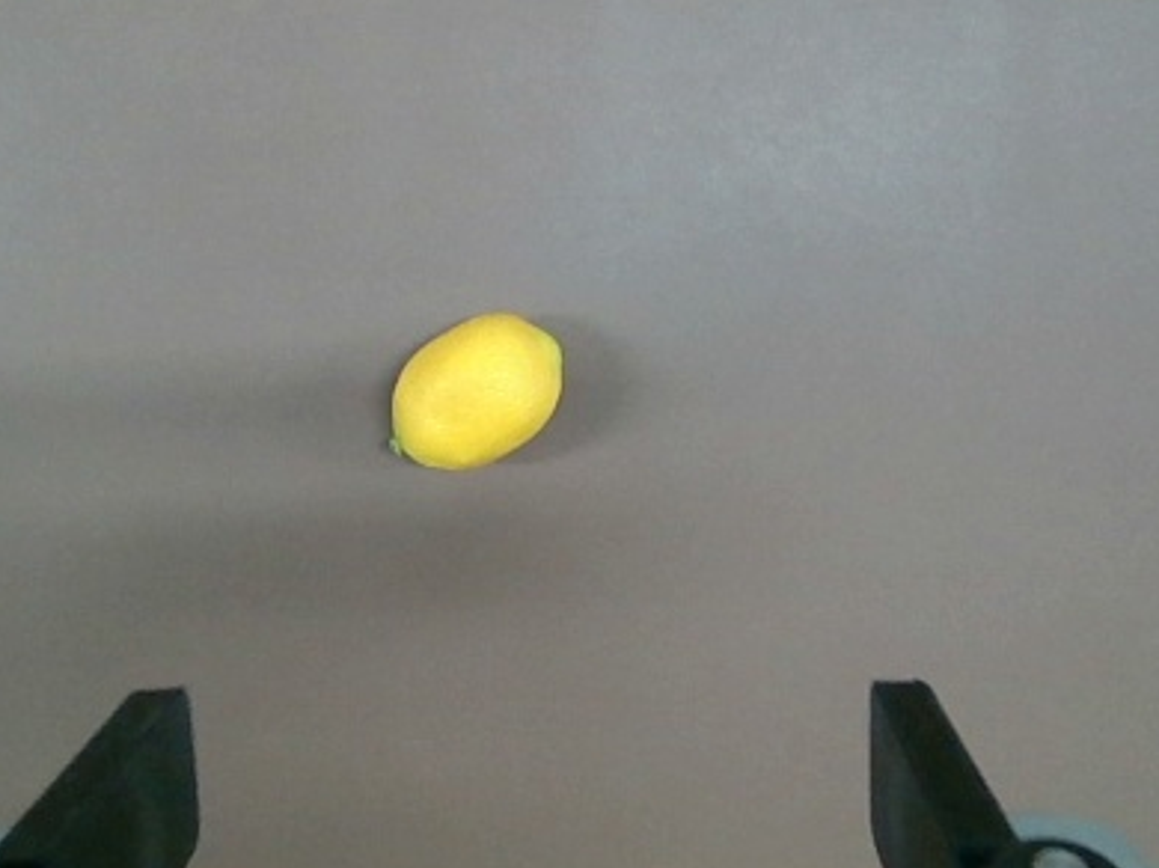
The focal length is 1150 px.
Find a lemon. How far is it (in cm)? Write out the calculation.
Location: (479, 387)
Edge pixels: (396, 390), (560, 390)
Size in the image = 560 - 396 = 164 px
True size ≈ 7.5 cm
Depth = focal length * true size / size in the image = 1150 * 7.5 / 164 = 52.6 cm
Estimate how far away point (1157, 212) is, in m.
0.560
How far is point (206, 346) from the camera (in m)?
0.569
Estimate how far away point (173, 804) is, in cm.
14.3
